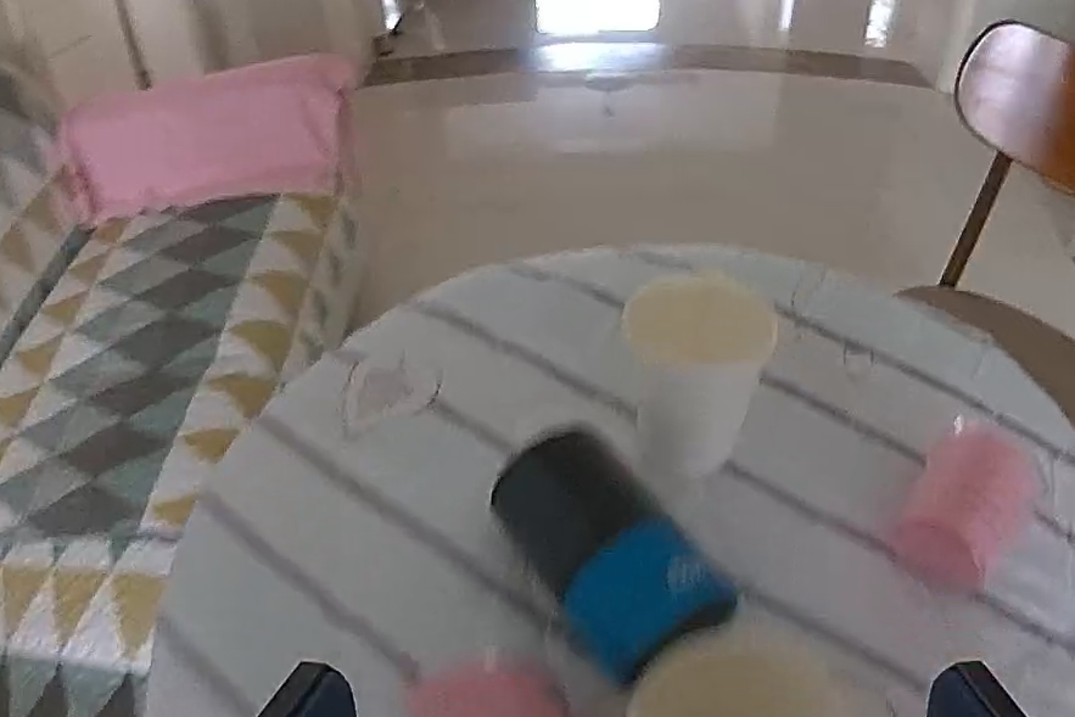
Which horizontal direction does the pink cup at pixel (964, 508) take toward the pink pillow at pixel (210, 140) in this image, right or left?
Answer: left
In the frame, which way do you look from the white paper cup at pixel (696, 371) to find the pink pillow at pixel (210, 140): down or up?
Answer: up
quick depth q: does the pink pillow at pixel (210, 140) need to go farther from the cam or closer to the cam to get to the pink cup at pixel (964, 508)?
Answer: closer
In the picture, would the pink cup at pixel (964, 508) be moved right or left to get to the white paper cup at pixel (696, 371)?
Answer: left
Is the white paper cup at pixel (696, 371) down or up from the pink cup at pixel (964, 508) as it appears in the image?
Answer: up
